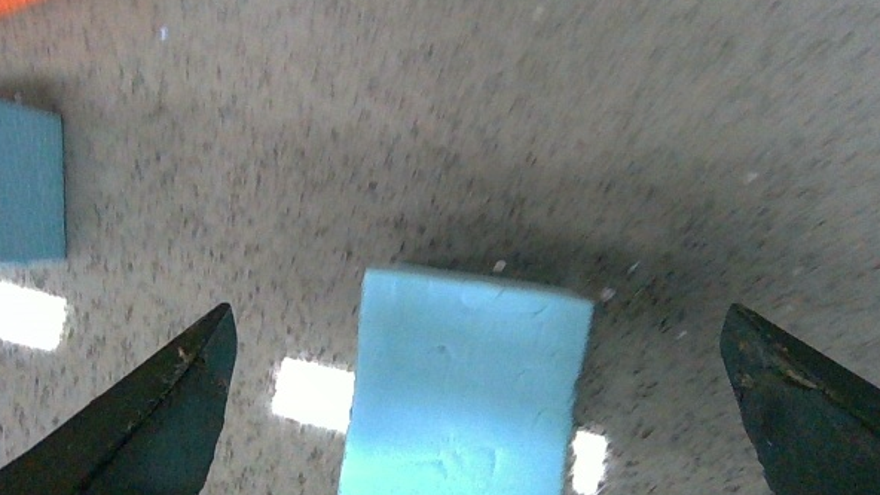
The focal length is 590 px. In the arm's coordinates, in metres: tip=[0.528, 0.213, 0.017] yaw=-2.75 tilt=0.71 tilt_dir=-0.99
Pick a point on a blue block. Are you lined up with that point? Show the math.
Blue block: pixel (3, 149)
Spot straight below the gripper: (478, 312)
Offset right in the image ≈ -0.166 m
Offset up in the image ≈ 0.050 m
Image right, in the arm's axes = (cos(yaw), sin(yaw)) = (cos(-2.75), sin(-2.75)) = (-0.924, -0.382)
Image up, in the arm's axes = (-sin(yaw), cos(yaw)) = (0.382, -0.924)
Move = offset right * image right + offset up * image up = -0.166 * (-0.924, -0.382) + 0.050 * (0.382, -0.924) = (0.172, 0.017) m
New position = tip + move = (0.528, 0.213) + (0.172, 0.017) = (0.700, 0.230) m
Length of the move = sqrt(0.172^2 + 0.017^2) = 0.173 m
Lined up (within 0.02 m)? 0.173 >= 0.02, so no
